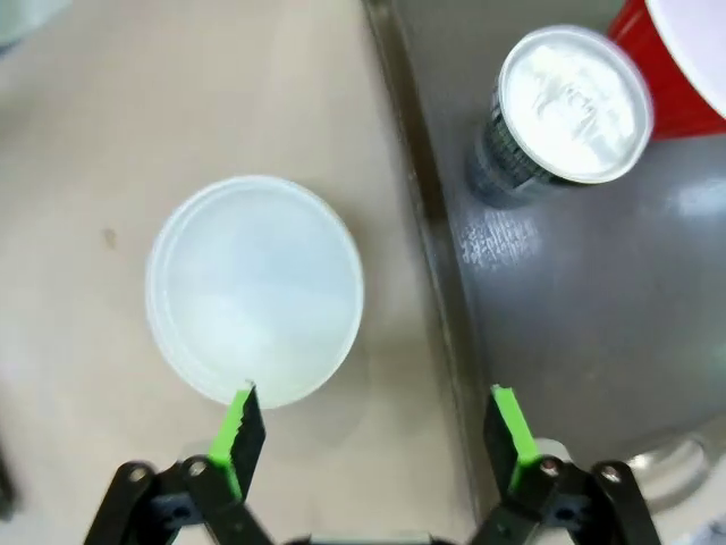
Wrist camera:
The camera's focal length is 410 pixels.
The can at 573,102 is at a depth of 108 mm.
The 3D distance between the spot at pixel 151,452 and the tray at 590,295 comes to 322 mm.
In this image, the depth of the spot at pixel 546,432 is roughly 235 mm.
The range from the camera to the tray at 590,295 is 225 mm.
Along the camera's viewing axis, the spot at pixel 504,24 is 214 mm out.
